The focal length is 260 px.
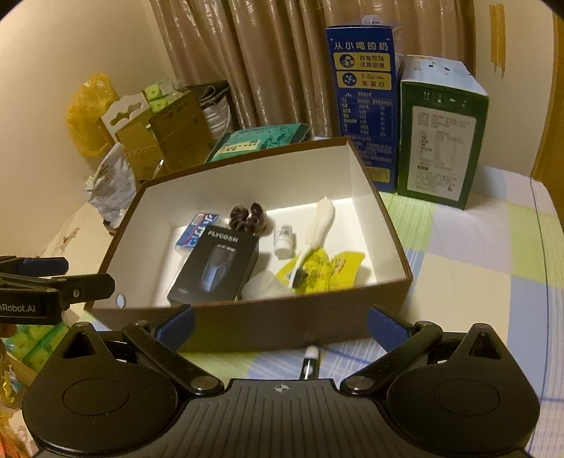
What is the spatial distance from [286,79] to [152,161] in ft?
2.771

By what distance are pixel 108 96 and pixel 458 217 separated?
1646 millimetres

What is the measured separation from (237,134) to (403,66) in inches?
17.03

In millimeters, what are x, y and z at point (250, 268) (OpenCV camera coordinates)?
(-41, 34, 351)

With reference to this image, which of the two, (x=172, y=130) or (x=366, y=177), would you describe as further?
(x=172, y=130)

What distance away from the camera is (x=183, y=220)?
0.464 m

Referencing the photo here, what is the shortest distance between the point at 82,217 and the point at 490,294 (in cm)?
176.8

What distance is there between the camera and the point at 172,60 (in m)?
1.408

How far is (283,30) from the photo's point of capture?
103.3cm

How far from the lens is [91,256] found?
3.144 ft

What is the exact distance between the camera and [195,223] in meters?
0.428

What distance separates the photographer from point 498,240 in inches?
12.22

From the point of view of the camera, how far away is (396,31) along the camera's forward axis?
0.254 meters

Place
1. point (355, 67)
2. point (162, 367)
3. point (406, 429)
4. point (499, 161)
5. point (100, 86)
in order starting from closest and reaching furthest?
point (406, 429)
point (162, 367)
point (355, 67)
point (499, 161)
point (100, 86)

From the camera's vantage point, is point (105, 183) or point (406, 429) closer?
point (406, 429)

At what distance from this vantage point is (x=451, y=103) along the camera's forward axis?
0.839ft

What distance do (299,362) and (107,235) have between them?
3.728ft

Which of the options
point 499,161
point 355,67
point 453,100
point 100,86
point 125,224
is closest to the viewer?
point 453,100

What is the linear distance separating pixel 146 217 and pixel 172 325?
0.354m

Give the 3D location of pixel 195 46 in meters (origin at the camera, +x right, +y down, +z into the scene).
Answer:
(-0.572, -1.313, 1.326)

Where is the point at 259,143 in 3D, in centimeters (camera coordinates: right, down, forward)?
(-4.5, -21.2, 53.2)

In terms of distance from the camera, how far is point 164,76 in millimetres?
1523
